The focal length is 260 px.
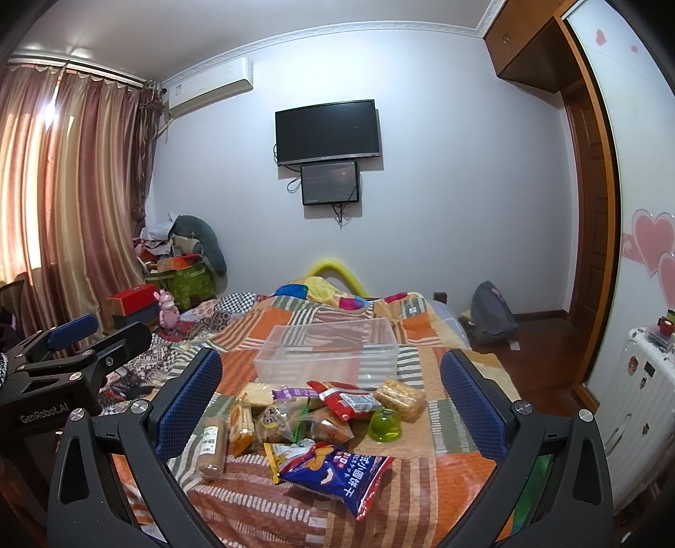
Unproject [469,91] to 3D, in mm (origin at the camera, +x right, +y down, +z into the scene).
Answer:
(1042, -1407, 1353)

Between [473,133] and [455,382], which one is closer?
[455,382]

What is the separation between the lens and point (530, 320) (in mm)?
1681

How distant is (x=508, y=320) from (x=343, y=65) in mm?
2169

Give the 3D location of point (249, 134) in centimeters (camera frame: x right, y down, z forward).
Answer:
(-62.1, -111.9, 171.5)

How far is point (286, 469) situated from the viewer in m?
0.231

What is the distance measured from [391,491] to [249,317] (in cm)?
82.4

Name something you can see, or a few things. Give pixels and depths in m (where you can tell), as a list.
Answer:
- clear rectangular plastic storage bin [329,350]
- green dome-shaped jelly cup [385,426]: 0.308 m

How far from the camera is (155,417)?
64 millimetres

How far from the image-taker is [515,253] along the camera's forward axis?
160.3cm

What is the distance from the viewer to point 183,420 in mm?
75

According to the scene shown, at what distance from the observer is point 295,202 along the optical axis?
180.0 centimetres

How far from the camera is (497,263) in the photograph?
165.2 centimetres

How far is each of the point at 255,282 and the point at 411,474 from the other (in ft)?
6.261

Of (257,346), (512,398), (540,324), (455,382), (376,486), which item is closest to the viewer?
(455,382)

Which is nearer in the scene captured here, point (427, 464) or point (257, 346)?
point (427, 464)

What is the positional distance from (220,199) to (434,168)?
1.618 metres

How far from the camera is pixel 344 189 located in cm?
165.4
